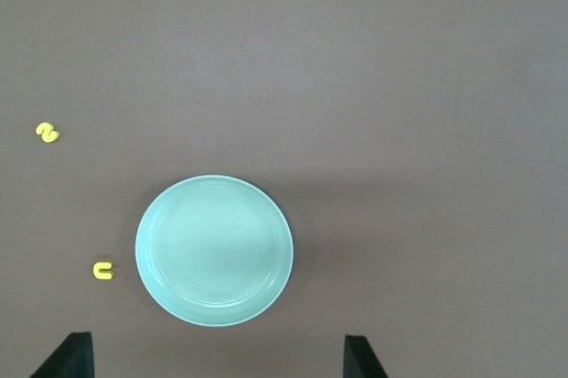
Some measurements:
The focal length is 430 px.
Query: How much does the wrist need to advance for the fingertips to be even with the blue plate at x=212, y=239 in cm?
Result: ~38.7 centimeters.
Query: In this wrist-cam shot, is the blue plate on the left or the right side of the fingers?
Result: Left.
